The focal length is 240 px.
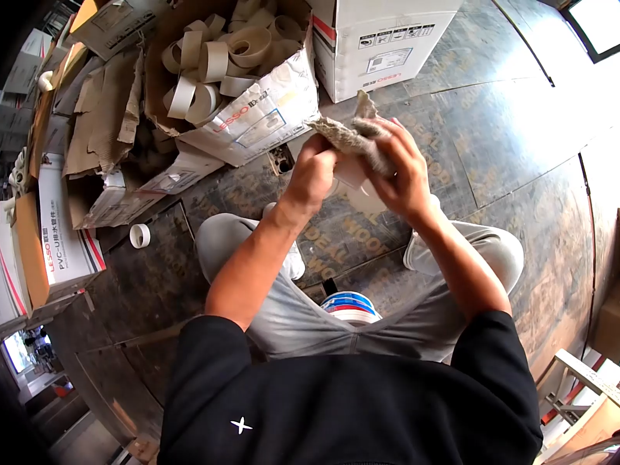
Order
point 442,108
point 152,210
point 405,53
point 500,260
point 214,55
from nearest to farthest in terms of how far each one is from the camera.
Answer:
point 500,260 → point 214,55 → point 405,53 → point 442,108 → point 152,210

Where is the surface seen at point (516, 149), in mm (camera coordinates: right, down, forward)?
(875, -357, 684)

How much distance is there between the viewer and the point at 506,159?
69.8cm

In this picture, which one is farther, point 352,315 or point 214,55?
point 352,315

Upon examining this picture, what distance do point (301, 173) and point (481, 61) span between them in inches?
44.11

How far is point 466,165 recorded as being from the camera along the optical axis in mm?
733

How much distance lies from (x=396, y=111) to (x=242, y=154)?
56.2cm

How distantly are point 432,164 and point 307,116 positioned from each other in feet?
1.57

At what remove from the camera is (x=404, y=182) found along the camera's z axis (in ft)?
0.94

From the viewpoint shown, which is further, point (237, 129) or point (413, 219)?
point (237, 129)

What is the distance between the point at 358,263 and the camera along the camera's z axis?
0.82 m

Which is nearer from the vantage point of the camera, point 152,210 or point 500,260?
point 500,260

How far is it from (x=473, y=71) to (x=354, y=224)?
34.79 inches

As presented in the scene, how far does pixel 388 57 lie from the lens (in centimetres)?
52.4

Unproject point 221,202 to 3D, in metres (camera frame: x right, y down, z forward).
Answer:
(-0.338, -0.111, 0.852)

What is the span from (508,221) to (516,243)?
0.61m

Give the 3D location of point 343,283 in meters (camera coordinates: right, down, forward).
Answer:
(0.121, 0.185, 0.840)

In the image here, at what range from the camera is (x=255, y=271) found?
320 mm

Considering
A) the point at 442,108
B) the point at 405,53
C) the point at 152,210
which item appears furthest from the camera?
the point at 152,210

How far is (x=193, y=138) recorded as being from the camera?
48.8 cm

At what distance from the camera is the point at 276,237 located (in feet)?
1.02

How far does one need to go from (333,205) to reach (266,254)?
54.0 centimetres

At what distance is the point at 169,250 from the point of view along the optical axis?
0.90 meters
